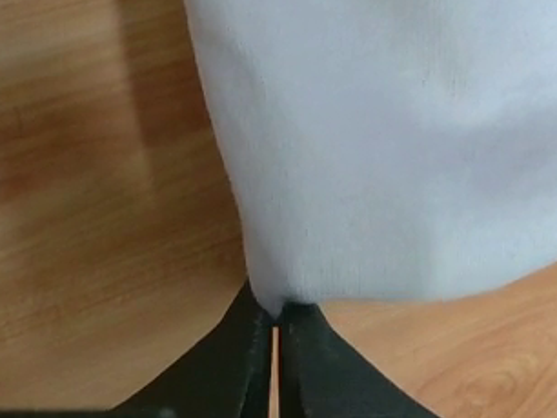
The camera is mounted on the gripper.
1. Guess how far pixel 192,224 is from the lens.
5.7in
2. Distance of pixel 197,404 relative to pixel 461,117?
3.8in
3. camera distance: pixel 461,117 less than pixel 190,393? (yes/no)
No
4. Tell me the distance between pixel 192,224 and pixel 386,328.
2.2in
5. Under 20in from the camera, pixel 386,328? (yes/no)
Yes
